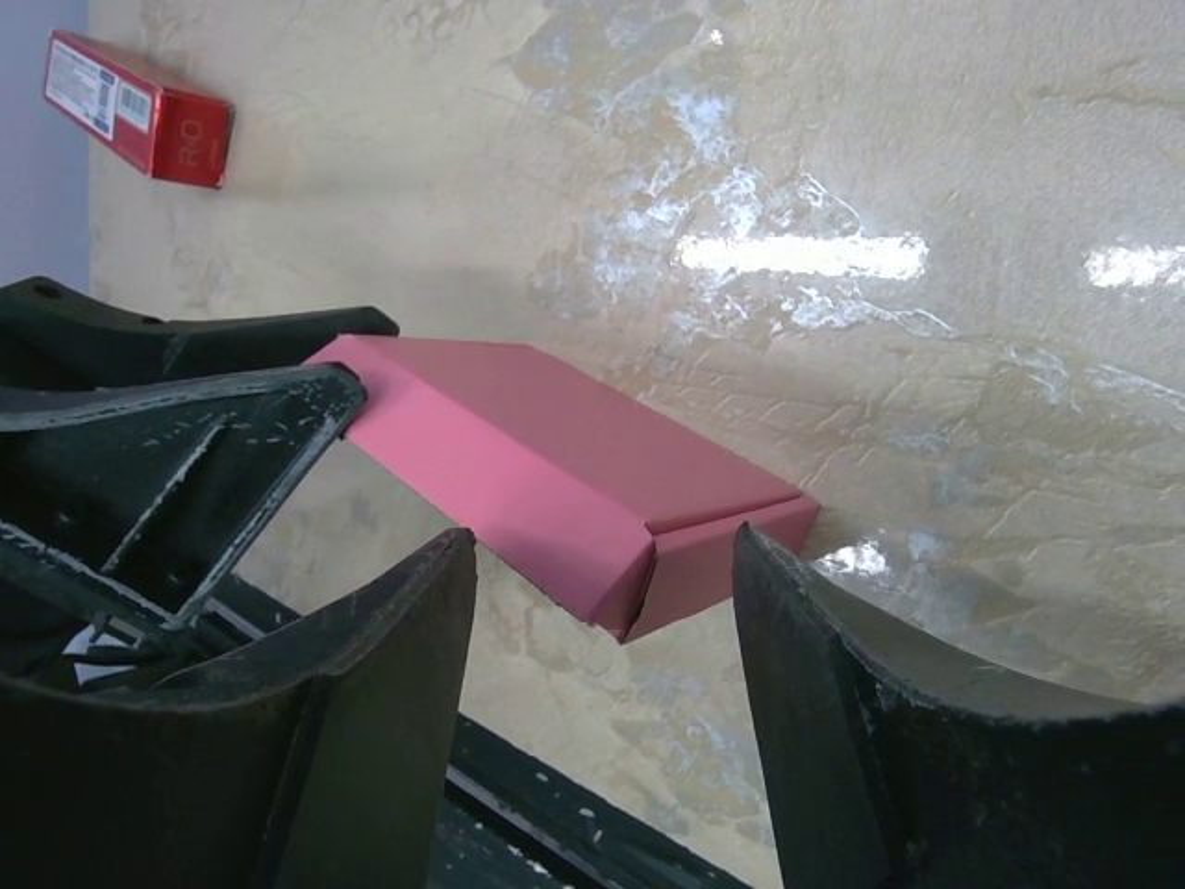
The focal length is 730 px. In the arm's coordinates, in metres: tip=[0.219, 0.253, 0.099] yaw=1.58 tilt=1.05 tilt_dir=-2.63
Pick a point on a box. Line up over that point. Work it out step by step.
Box: pixel (615, 508)
Where the gripper would land: (605, 542)
Error right in the image: about -0.002 m
Error up in the image: about 0.007 m
Image right, in the arm's axes = (cos(yaw), sin(yaw)) = (cos(1.58), sin(1.58)) = (-0.009, 1.000)
Image up, in the arm's axes = (-sin(yaw), cos(yaw)) = (-1.000, -0.009)
Move = error right * image right + error up * image up = -0.002 * (-0.009, 1.000) + 0.007 * (-1.000, -0.009) = (-0.007, -0.002) m
Target = tip + move = (0.219, 0.253) + (-0.007, -0.002) = (0.212, 0.251) m
Length of the move = sqrt((-0.007)^2 + (-0.002)^2) = 0.007 m
Already lined up (within 0.02 m)? 0.007 < 0.02, so yes
